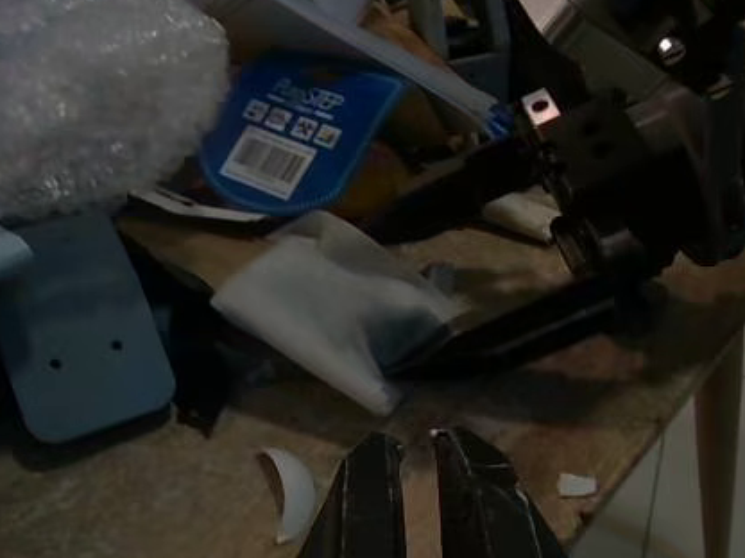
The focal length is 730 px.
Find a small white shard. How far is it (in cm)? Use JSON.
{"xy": [294, 490], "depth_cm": 23.5}
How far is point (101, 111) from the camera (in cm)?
21.3
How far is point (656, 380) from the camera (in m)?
0.281
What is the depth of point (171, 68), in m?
0.235
